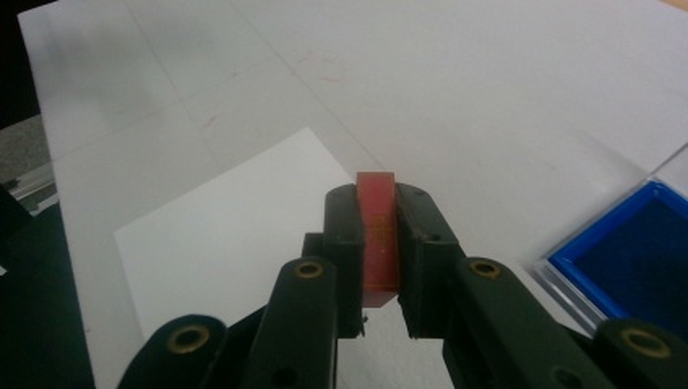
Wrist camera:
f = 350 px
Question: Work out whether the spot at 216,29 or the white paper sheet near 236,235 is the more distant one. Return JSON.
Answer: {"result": "spot at 216,29"}

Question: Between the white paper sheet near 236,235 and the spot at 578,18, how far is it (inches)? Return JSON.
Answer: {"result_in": 13.2}

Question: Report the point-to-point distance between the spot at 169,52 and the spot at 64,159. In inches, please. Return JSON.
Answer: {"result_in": 5.2}

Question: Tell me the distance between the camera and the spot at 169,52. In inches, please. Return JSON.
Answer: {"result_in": 13.0}

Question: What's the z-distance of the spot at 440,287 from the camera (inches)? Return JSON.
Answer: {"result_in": 3.0}

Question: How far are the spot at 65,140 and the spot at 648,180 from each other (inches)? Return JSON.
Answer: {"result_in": 15.8}

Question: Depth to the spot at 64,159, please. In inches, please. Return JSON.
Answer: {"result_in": 10.6}

